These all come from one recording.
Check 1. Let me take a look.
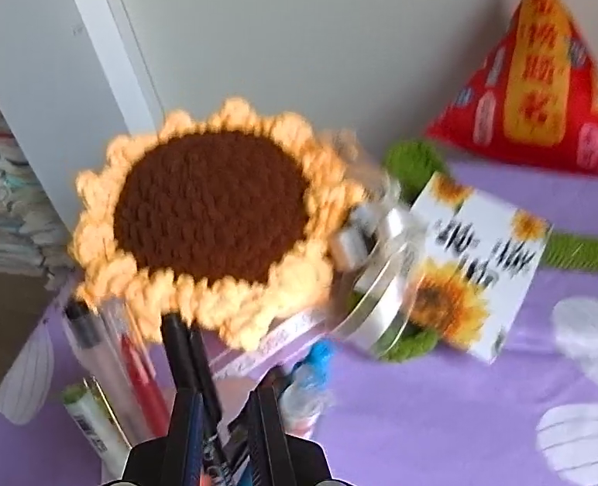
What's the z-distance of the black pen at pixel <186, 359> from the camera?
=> 150 millimeters
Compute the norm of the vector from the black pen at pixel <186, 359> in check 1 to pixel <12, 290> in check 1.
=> 1193 millimeters
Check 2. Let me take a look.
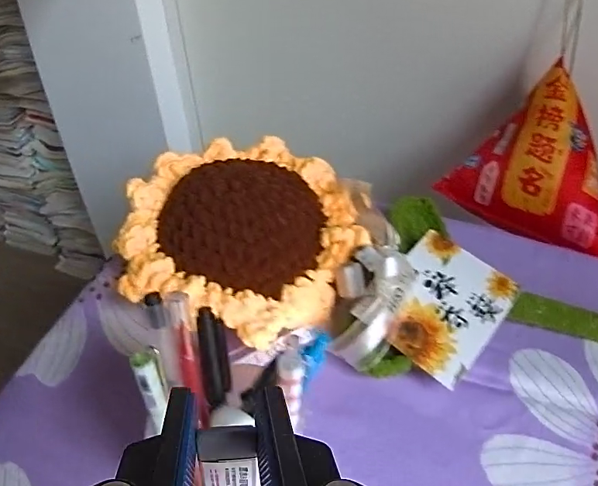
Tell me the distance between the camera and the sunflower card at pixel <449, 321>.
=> 326 millimeters
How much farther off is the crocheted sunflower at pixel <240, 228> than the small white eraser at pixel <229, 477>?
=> 224 millimeters
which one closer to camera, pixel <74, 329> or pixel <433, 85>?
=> Pixel <74, 329>
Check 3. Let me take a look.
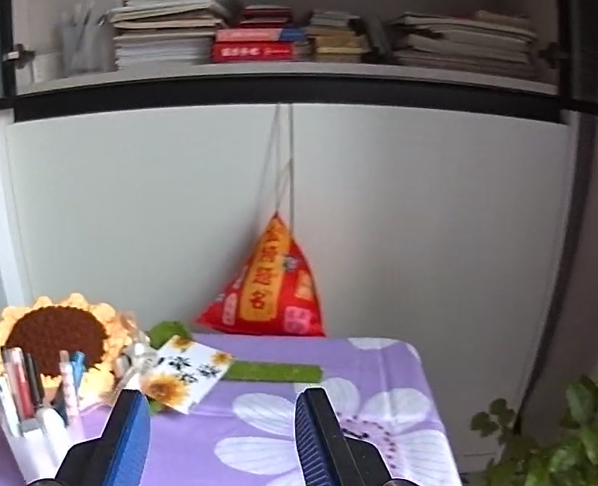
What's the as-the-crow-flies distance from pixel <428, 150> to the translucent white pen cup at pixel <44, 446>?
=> 709 millimeters
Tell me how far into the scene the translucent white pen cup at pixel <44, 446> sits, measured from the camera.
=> 321 millimeters
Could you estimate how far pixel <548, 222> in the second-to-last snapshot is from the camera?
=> 446 millimeters
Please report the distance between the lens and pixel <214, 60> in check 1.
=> 584 millimeters
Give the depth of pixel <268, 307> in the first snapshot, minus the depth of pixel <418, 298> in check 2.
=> -75 millimeters
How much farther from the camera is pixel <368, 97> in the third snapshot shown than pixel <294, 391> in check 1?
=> 659 millimeters
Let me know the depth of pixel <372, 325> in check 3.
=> 893 millimeters
